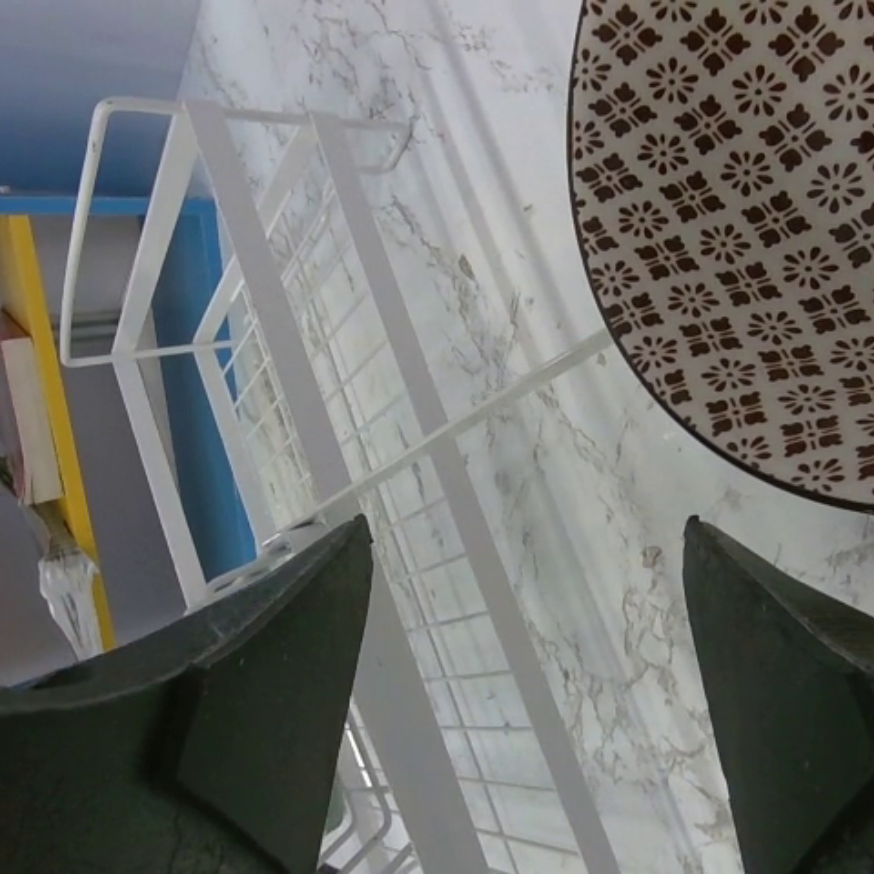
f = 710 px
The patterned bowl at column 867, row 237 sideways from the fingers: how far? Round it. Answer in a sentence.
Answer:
I'd say 6 cm right.
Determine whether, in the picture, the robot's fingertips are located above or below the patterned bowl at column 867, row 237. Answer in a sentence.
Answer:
In the picture, the robot's fingertips are below the patterned bowl at column 867, row 237.
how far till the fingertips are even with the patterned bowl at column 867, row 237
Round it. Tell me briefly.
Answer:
About 3 cm, forward only.
